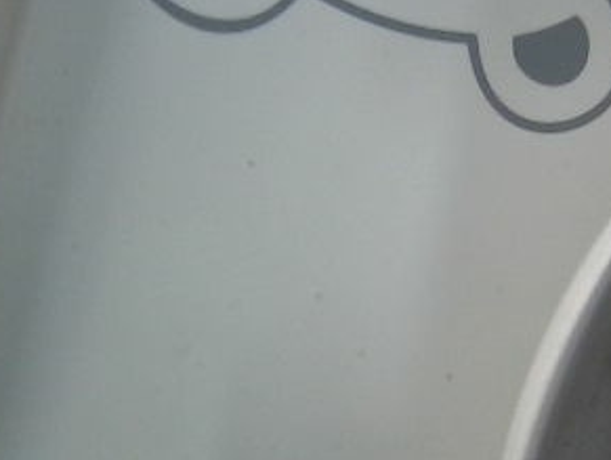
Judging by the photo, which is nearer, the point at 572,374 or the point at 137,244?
the point at 572,374

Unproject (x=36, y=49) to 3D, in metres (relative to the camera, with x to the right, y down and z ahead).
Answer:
(-0.049, -0.033, 0.188)

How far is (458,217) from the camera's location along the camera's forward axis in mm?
200

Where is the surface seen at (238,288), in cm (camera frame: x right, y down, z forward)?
(-1.3, 1.2, 19.5)

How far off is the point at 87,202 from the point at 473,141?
0.254 feet

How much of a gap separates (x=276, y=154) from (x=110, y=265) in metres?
0.038

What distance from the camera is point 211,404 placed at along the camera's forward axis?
7.66 inches

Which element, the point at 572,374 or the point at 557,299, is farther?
the point at 557,299

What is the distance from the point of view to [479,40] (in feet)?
0.650

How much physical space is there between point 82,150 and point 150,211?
0.055 ft

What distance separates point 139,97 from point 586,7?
9.3 centimetres

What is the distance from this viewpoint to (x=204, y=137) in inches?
7.60

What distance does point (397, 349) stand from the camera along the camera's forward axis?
0.200 m

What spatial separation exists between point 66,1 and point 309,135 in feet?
0.169

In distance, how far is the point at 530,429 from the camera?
5.80 inches

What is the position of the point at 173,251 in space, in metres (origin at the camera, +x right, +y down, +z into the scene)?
(-0.025, 0.004, 0.193)

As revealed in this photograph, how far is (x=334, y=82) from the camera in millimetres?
196

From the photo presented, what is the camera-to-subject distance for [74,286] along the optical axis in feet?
0.625

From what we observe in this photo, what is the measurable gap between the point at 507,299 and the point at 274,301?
49 mm

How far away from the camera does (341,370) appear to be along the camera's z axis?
19.8 centimetres
